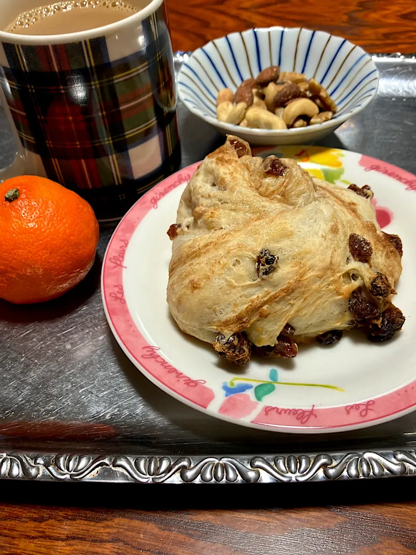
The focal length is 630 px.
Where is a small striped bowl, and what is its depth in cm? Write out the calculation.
Position in the image: (287, 55)
Edge pixels: (179, 76), (377, 75)
Span in the image = √((377 - 179)² + (76 - 75)²) = 198 px
Actual span ≈ 12.3 cm
Distance = focal length × actual span / span in the image = 630 × 12.3 / 198 = 39.1 cm
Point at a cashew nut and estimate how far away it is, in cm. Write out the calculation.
Position in the image: (264, 119)
Edge pixels: (245, 114), (287, 128)
Span in the image = √((287 - 245)² + (128 - 114)²) = 44 px
Actual span ≈ 2.4 cm
Distance = focal length × actual span / span in the image = 630 × 2.4 / 44 = 34.4 cm
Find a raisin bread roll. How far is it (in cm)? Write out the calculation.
Position in the image: (277, 257)
Edge pixels: (169, 229), (394, 290)
Span in the image = √((394 - 169)² + (290 - 229)²) = 233 px
Actual span ≈ 10.0 cm
Distance = focal length × actual span / span in the image = 630 × 10.0 / 233 = 27.0 cm
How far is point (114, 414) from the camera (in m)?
0.288
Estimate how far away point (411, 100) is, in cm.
42.0
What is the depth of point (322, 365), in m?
0.275
